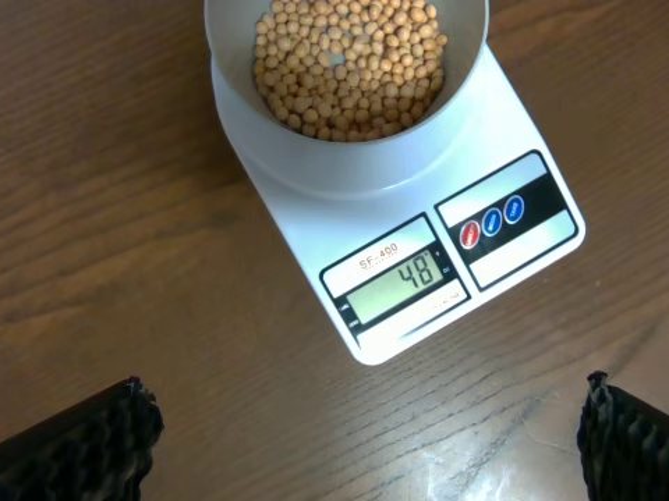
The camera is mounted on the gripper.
Q: lateral delta fingertips to the display @ x=406, y=280
Use millimeters. Use a full sentence.
A: The side offset from the fingertips to the display @ x=406, y=280 works out to 20 mm to the right.
Q: How far do the fingertips need to slide left or right to match up with the white scale @ x=413, y=248? Use millimeters. Use a full sentence.
A: Taken left-right from the claw, the white scale @ x=413, y=248 is located 24 mm to the right.
Q: How far is it, along the gripper's heading, from the fingertips to the display @ x=406, y=280? Use millimeters. Use a full sentence.
A: Counting only the direction the gripper points, the display @ x=406, y=280 is ahead of the jaw tips by 147 mm.
Q: How far must the end effector move forward until its tips are level with the white scale @ x=413, y=248? Use millimeters. Use a full sentence.
A: Moving straight along its axis, the tool tip reaches the level of the white scale @ x=413, y=248 after 154 mm.
